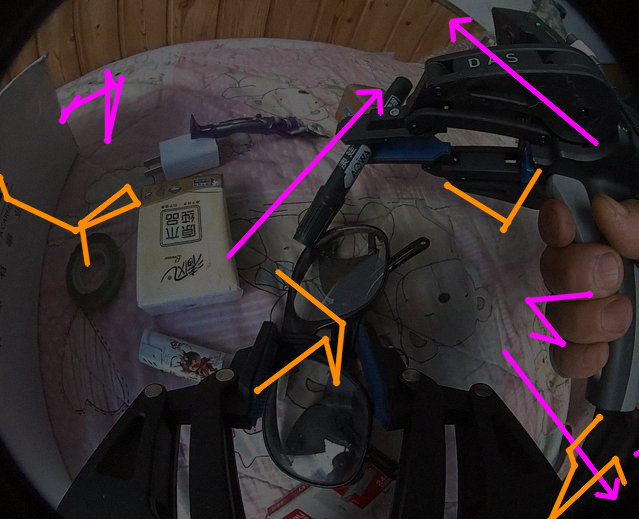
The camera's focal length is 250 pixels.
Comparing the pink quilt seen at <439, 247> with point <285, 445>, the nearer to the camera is point <285, 445>.
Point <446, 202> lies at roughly 0.209 m from the camera.
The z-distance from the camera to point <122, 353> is 0.099 m.
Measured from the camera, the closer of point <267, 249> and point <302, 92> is point <267, 249>.
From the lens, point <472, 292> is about 0.173 m away.
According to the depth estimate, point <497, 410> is 0.051 m from the camera.
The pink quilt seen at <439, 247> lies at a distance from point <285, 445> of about 0.174 m.
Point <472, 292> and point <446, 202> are 0.091 m apart.
